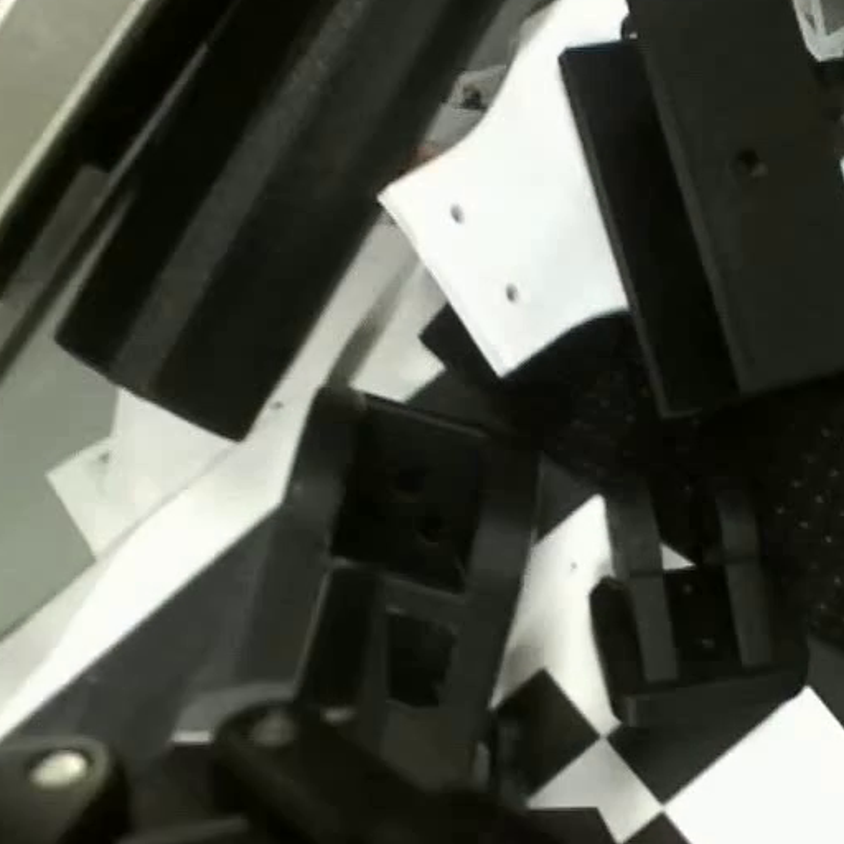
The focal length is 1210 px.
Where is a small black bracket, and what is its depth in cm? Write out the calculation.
Pixel: (701, 661)
Edges: (592, 620), (768, 581)
Apparent size = √((768 - 592)² + (620 - 581)²) = 180 px
Actual size ≈ 3.6 cm
Depth = focal length · actual size / apparent size = 1210 · 3.6 / 180 = 24.2 cm
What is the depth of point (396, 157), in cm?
22.5
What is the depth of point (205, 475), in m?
0.250
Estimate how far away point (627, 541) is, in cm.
24.4
